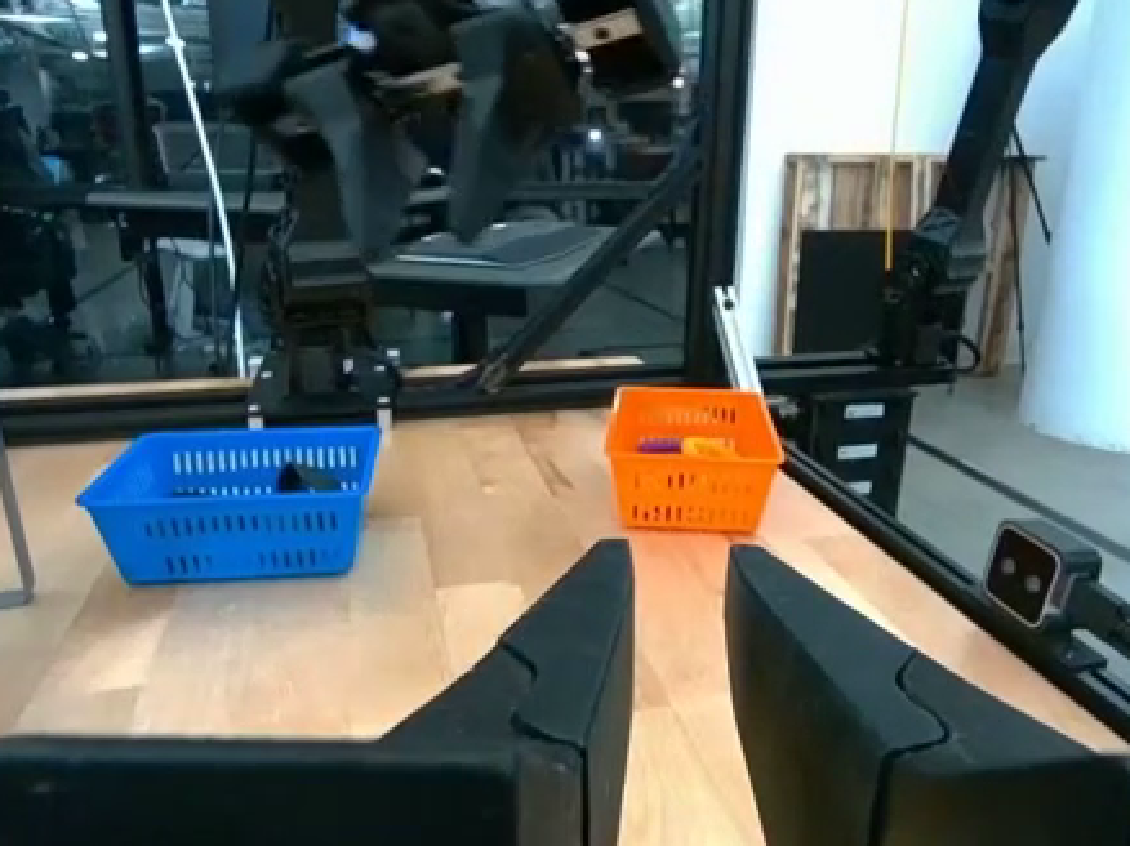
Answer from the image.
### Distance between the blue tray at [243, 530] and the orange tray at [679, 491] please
257mm

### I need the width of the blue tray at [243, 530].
142mm

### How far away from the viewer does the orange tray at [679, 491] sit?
528mm

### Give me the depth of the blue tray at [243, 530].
454mm

